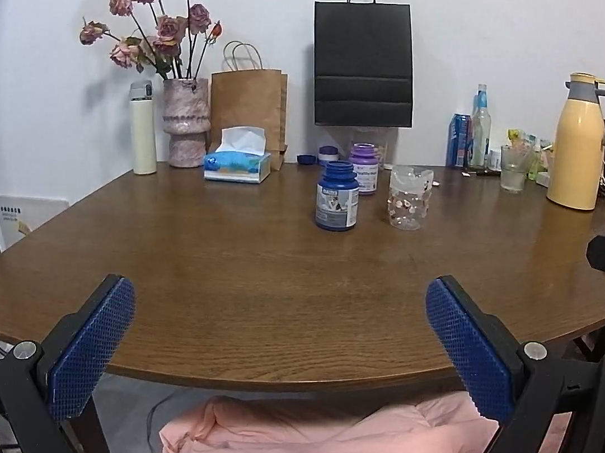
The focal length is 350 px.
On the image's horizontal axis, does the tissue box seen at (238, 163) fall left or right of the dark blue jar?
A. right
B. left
B.

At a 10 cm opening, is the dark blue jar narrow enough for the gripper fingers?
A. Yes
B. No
A.

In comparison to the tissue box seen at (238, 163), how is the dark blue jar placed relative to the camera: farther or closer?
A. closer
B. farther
A.

